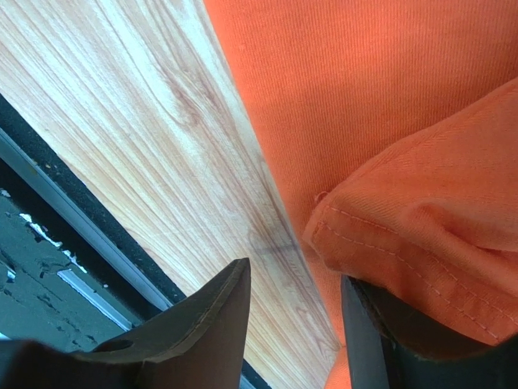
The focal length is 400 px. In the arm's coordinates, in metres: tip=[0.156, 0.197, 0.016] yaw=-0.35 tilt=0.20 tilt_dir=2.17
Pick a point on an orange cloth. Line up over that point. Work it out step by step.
Orange cloth: at (476, 125)
Spot straight below the gripper: (296, 254)
Error right in the image ≈ 0.046 m
Error up in the image ≈ 0.066 m
Image right, in the arm's axes = (cos(yaw), sin(yaw)) = (cos(-0.35), sin(-0.35)) = (0.939, -0.343)
Image up, in the arm's axes = (-sin(yaw), cos(yaw)) = (0.343, 0.939)
Move = error right × image right + error up × image up = 0.046 × (0.939, -0.343) + 0.066 × (0.343, 0.939) = (0.066, 0.046) m
Goal = tip + move = (0.156, 0.197) + (0.066, 0.046) = (0.222, 0.243) m
Distance to move = √(0.066² + 0.046²) = 0.080 m
Already lined up (within 0.02 m)? 0.080 ≥ 0.02, so no
